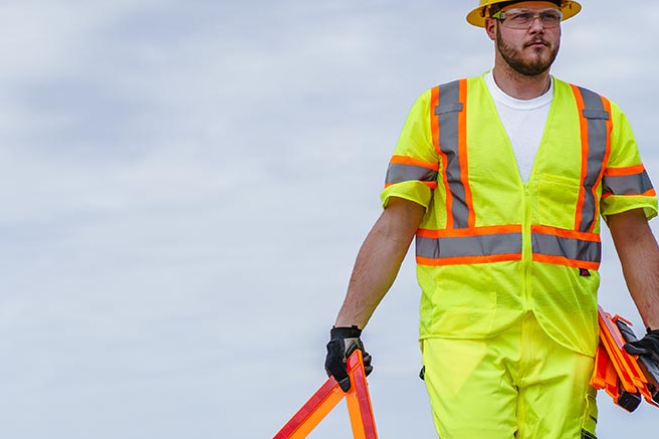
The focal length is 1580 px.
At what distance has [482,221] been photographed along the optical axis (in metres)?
6.27

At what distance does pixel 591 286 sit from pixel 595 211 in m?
0.31

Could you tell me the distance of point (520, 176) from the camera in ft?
20.5

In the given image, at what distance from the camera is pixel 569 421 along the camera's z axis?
6.17 metres

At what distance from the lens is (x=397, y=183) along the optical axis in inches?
253

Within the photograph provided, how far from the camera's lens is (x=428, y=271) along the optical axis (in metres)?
6.46

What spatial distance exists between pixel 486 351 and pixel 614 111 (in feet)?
3.98

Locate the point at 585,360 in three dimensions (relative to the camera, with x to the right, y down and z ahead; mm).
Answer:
(1025, 564, 6305)

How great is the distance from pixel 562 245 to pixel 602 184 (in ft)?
1.36

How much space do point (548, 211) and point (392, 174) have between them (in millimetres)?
669

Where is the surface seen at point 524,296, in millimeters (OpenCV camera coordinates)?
(768, 304, 6196)

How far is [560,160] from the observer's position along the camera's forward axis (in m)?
6.31

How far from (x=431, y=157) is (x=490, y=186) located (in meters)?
0.30

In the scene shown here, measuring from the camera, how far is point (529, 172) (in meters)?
6.28

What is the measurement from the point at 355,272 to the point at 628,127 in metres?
1.30

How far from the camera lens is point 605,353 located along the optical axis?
20.9ft

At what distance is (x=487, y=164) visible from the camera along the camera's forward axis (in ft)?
20.6

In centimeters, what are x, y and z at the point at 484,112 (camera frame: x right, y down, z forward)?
(63, -44, 641)
